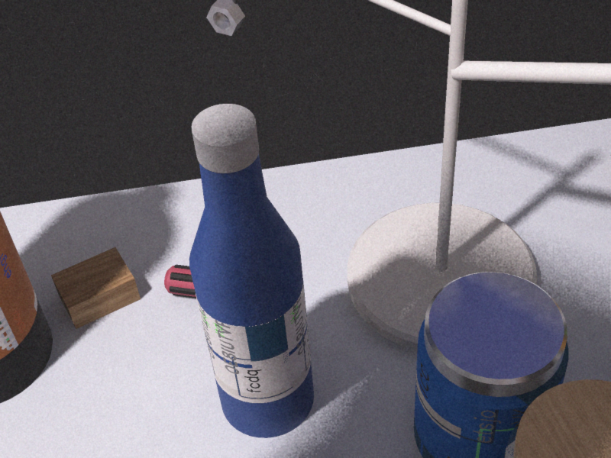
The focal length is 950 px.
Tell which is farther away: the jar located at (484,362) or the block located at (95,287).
The block
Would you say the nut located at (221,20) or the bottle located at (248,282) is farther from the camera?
The nut
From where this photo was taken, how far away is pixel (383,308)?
~636 mm
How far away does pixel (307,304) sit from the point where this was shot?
~660 mm
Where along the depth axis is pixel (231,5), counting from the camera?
~578 mm
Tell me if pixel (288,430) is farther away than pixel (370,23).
No
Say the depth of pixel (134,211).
~731 mm
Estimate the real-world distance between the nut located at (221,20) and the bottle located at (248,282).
~191 mm
